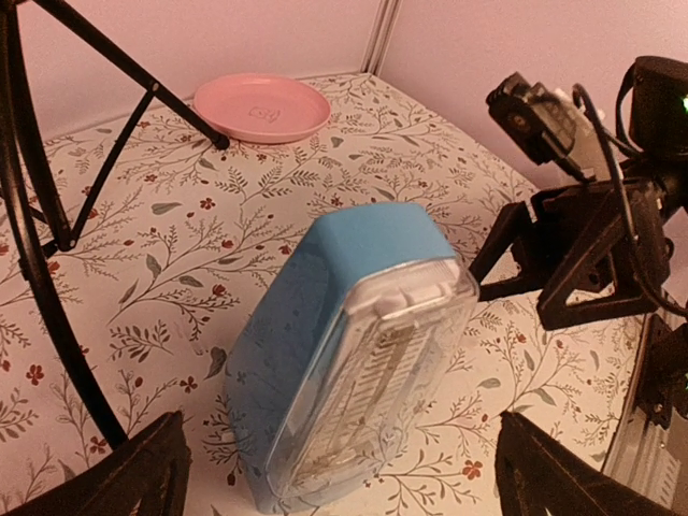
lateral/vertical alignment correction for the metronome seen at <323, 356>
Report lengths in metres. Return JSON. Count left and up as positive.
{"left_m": 0.005, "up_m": 0.018}
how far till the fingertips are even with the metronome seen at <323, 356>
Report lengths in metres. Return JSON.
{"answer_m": 0.015}
